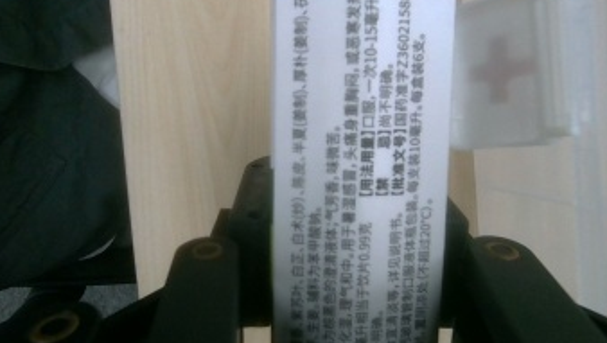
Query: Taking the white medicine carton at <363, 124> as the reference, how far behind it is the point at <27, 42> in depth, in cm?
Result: 19.2 cm
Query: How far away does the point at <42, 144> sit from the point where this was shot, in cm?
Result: 28.7 cm
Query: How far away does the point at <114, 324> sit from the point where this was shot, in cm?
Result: 6.7 cm
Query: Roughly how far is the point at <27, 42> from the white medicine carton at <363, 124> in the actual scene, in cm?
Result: 28.9 cm
